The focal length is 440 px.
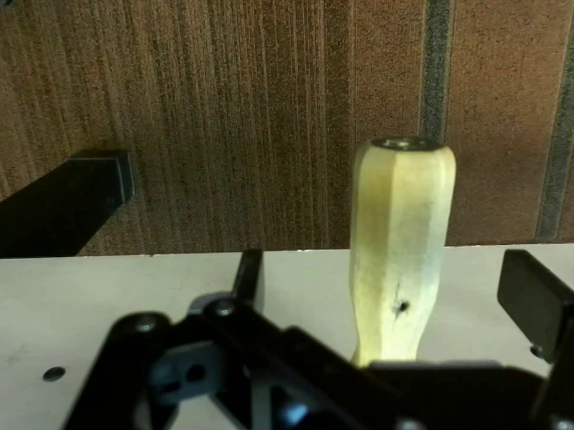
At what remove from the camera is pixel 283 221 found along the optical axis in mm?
1098

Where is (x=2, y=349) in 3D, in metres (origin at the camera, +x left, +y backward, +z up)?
(0.207, -0.325, -0.098)

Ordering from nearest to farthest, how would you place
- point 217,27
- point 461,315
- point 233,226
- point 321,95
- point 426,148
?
point 426,148 < point 461,315 < point 217,27 < point 321,95 < point 233,226

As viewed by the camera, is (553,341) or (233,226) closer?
(553,341)

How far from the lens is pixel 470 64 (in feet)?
3.202

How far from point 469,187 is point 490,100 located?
213mm

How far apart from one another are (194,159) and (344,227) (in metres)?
0.405

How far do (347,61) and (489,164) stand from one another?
434mm

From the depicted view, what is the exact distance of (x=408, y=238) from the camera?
6.12 inches

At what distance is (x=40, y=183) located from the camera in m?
0.798

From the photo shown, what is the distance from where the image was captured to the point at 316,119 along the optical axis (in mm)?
1005

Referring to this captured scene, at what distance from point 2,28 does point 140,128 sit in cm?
32.4

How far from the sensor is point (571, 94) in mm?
1010

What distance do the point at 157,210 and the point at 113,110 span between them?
248 millimetres

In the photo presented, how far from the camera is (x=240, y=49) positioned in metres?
0.942

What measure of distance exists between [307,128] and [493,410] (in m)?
0.959

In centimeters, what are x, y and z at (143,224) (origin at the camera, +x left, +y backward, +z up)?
(35.2, -108.6, -2.4)

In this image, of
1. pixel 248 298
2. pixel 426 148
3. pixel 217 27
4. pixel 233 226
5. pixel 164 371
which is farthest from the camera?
pixel 233 226

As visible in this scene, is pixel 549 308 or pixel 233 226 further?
pixel 233 226

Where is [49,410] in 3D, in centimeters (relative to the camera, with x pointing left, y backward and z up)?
(14.4, -27.0, -11.9)

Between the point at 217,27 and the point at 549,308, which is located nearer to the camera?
the point at 549,308

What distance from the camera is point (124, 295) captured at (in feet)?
1.271

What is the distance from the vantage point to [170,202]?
106.5 centimetres
